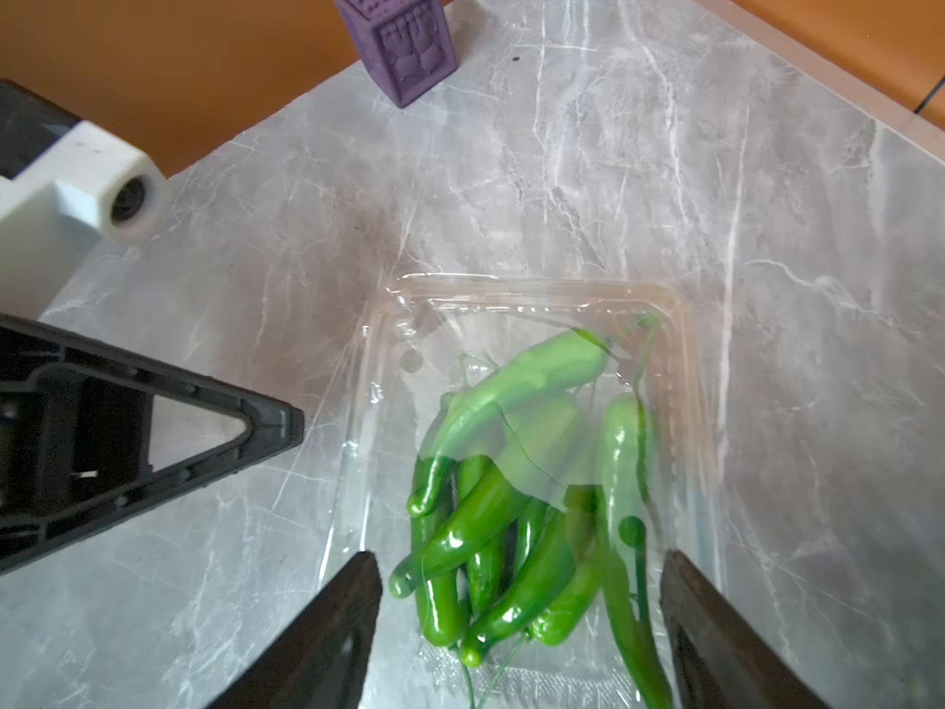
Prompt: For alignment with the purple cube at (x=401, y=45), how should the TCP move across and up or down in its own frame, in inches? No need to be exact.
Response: left: 3 in, up: 6 in

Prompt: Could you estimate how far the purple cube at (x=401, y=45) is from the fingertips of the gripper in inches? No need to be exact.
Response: 13 in

